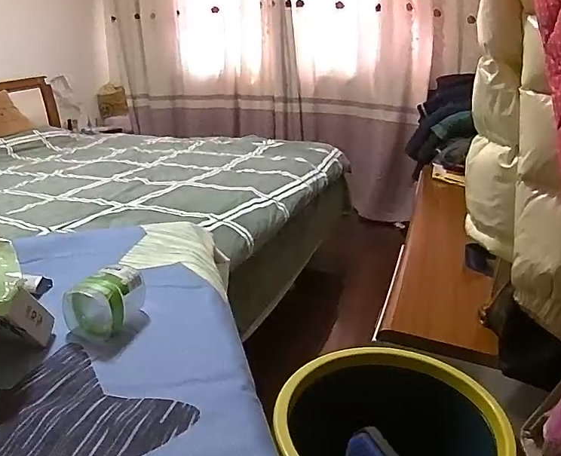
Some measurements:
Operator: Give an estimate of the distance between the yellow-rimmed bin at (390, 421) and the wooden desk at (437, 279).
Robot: It's about 55cm.
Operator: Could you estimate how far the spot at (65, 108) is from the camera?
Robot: Around 323cm.
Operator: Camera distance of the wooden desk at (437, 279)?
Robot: Its depth is about 98cm.
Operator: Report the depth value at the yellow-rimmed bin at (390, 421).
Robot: It's 48cm away.
